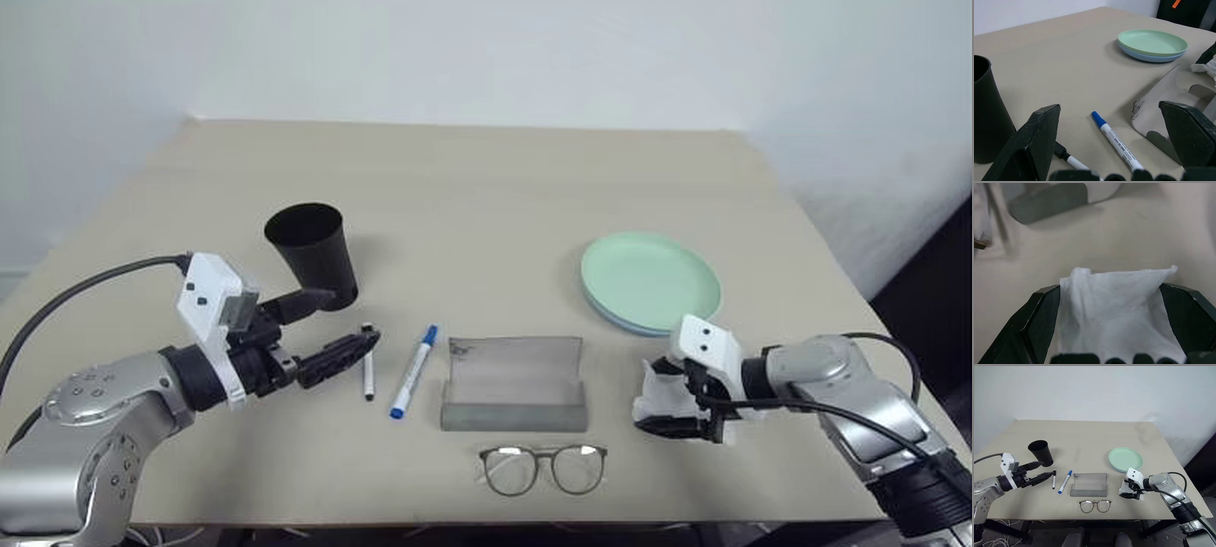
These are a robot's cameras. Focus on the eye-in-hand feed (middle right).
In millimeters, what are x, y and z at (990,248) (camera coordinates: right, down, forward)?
(-78, -19, 112)

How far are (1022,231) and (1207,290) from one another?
144 millimetres

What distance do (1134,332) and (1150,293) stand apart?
0.089 ft

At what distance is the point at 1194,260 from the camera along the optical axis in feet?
0.357

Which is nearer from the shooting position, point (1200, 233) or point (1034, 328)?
point (1034, 328)

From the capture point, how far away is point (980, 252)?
11.1cm

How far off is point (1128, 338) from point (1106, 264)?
0.053 meters

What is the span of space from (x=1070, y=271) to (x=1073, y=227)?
34 mm

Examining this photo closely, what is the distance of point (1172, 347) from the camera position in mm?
91

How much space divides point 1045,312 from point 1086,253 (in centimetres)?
5.5

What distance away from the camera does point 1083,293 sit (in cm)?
9.5

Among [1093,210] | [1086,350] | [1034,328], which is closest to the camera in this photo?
[1034,328]

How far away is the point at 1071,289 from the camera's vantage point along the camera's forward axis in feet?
0.312

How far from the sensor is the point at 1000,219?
117 mm

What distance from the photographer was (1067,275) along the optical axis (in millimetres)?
110

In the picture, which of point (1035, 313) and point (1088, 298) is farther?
point (1088, 298)

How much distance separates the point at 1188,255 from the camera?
11.0 cm

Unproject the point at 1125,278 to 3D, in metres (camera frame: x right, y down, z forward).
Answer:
(0.020, 0.003, 0.093)

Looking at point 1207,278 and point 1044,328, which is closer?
point 1044,328

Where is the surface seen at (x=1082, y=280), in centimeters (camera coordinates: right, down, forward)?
(-0.7, 0.4, 9.5)

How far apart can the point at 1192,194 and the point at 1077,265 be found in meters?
0.115

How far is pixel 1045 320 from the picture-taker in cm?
7.3

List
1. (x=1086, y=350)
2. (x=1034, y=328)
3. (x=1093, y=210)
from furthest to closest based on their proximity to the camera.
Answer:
(x=1093, y=210), (x=1086, y=350), (x=1034, y=328)
